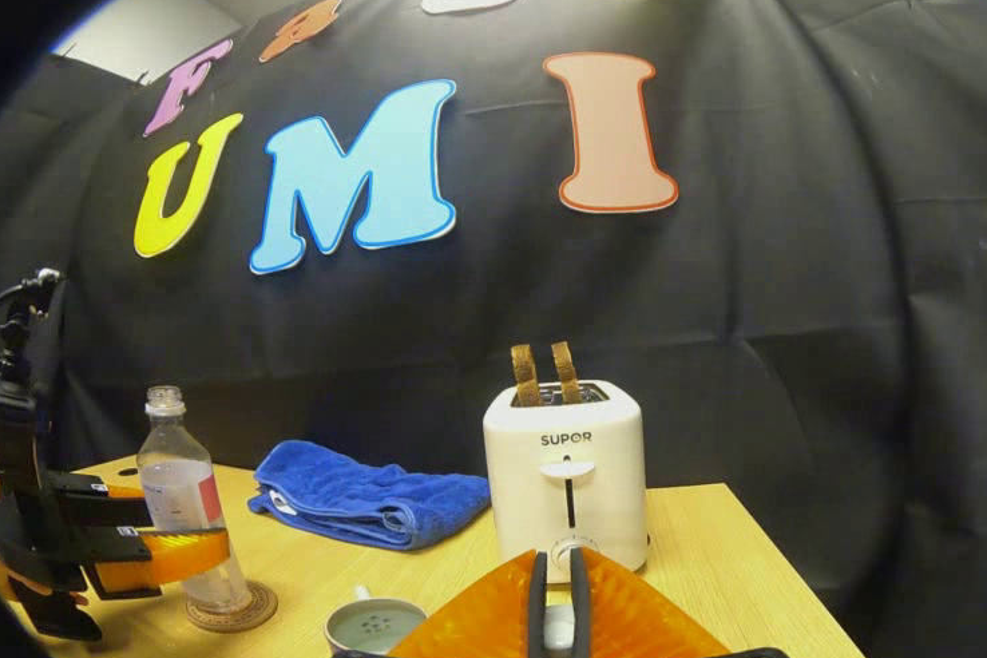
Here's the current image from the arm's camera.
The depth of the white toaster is 0.282 metres.
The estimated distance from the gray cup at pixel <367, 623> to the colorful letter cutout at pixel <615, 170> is 0.600 metres.
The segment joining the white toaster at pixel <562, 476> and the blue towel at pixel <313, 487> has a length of 0.397 metres.
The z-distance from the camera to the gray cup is 0.172 metres.
